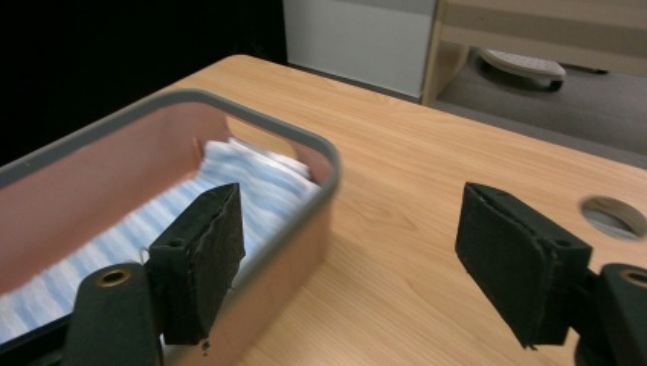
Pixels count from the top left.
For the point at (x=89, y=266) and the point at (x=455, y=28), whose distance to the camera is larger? It's the point at (x=455, y=28).
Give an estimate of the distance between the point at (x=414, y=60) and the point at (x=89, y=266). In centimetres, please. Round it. About 134 cm.
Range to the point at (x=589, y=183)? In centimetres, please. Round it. Roughly 31 cm from the viewpoint.
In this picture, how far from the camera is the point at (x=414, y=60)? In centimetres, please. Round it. The point at (x=414, y=60) sits about 133 cm away.
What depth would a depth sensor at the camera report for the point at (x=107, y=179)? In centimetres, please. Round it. It's 27 cm away.
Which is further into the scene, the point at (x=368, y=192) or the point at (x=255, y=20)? I'd go with the point at (x=255, y=20).
